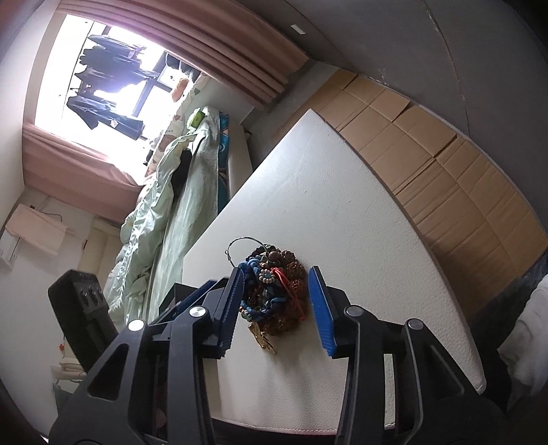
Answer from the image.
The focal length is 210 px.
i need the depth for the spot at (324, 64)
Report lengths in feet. 4.0ft.
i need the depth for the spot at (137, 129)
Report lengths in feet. 6.1ft.
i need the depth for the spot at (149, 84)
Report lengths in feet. 6.3ft.
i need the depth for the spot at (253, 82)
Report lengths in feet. 4.4ft.
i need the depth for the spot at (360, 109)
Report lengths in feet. 2.7ft.
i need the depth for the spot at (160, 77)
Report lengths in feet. 6.2ft.
